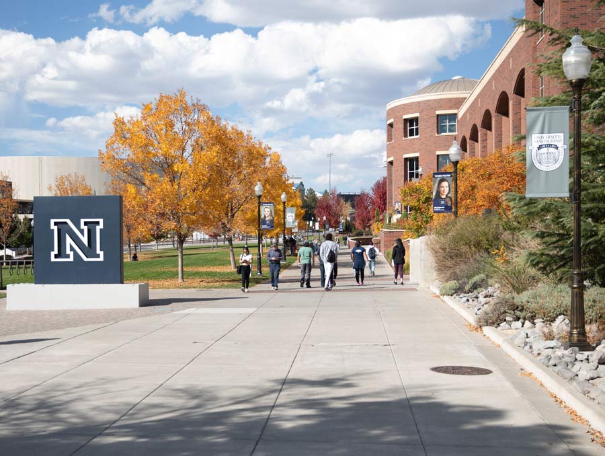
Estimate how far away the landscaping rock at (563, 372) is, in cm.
769.5
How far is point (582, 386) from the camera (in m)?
7.016
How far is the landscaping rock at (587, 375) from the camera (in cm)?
755.1
